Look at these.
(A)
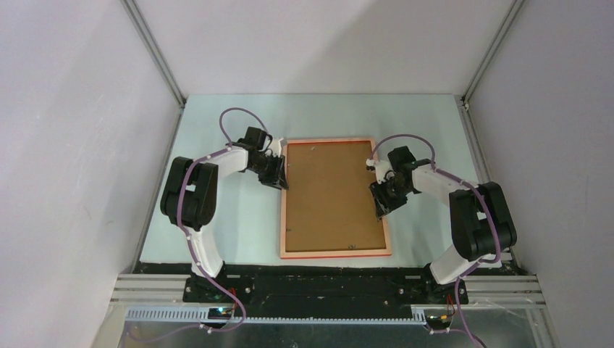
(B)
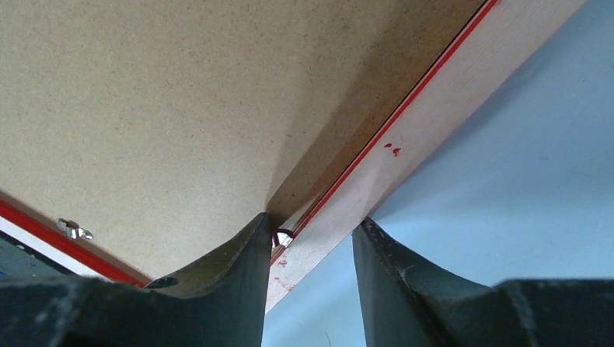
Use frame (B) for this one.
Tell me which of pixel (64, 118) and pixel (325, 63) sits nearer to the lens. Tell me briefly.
The closer one is pixel (325, 63).
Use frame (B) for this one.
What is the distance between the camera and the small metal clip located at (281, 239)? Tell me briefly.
Looks like 14.9 centimetres.
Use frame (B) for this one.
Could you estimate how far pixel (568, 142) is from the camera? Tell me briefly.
I'd say 10.8 centimetres.
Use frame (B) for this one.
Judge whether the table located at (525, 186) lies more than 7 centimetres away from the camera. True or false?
true
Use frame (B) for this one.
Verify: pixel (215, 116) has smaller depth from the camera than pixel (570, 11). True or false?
false
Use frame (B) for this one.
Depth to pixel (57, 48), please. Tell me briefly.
13.3 centimetres or so.
